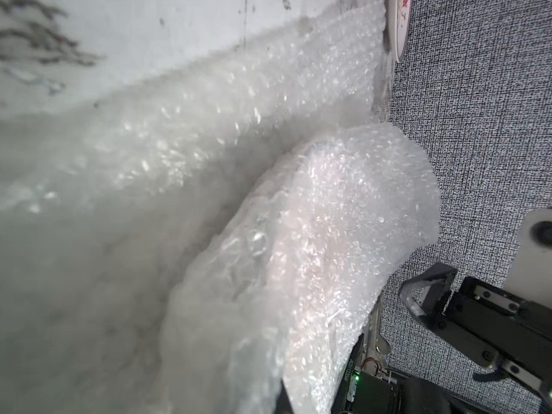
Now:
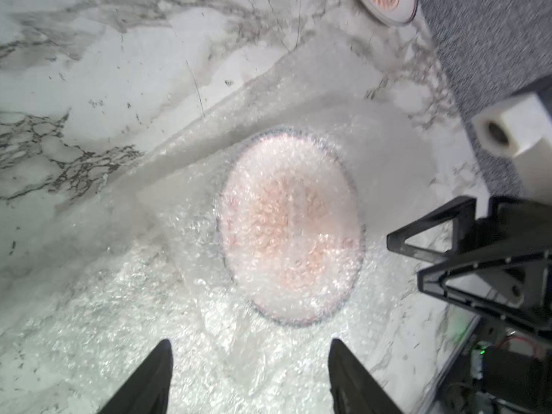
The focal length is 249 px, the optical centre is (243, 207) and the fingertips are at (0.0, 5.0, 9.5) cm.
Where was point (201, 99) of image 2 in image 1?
[248, 2]
